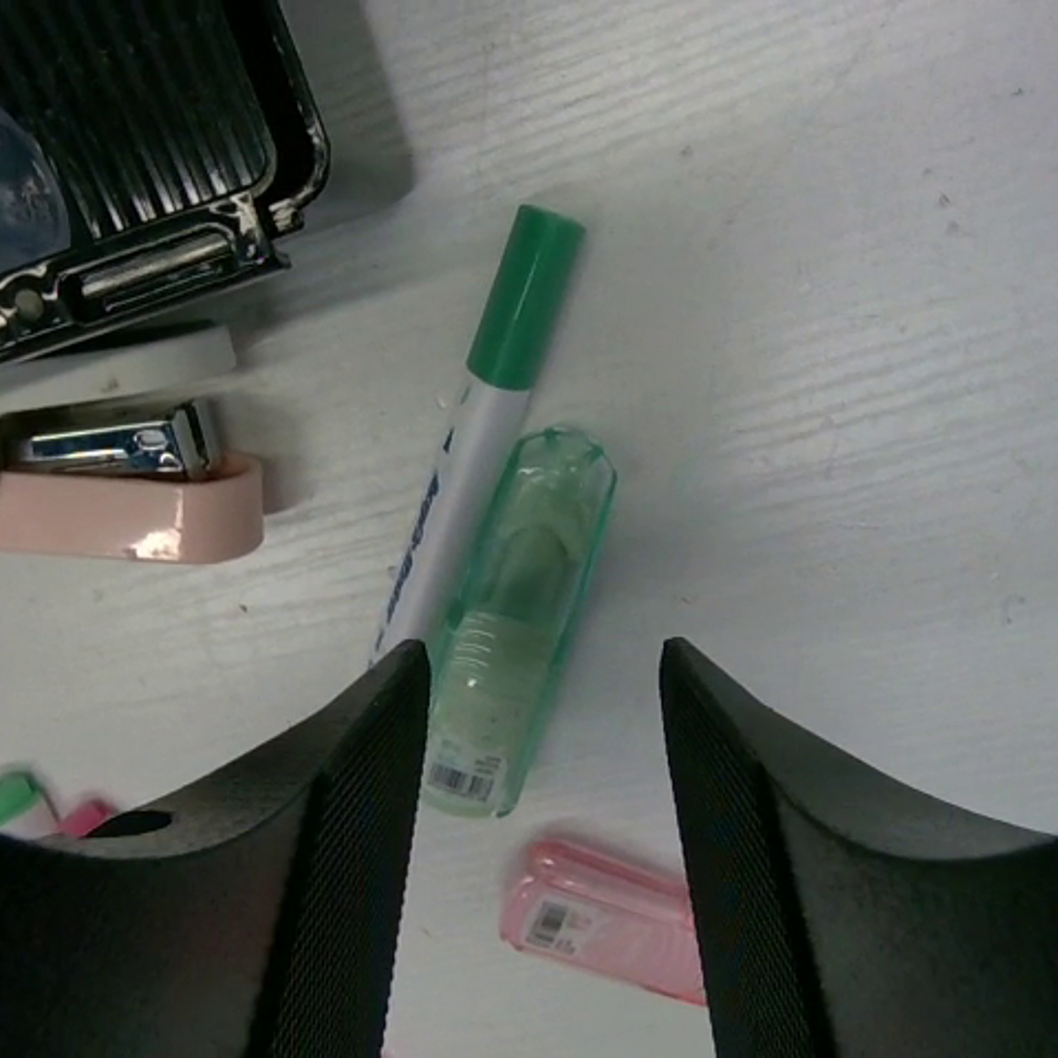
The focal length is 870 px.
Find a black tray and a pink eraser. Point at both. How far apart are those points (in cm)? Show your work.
Black tray: pixel (223, 109), depth: about 10.3 cm
Pink eraser: pixel (587, 909), depth: about 19.4 cm
Gap in the image plane: about 14.2 cm
Depth gap = 19.4 - 10.3 = 9.1 cm
Straight-line distance = sqrt(gap in the image plane^2 + depth gap^2) = sqrt(14.2^2 + 9.1^2) = 16.9 cm
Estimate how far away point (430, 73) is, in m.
0.14
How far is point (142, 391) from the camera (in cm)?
14.4
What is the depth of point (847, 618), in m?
0.17
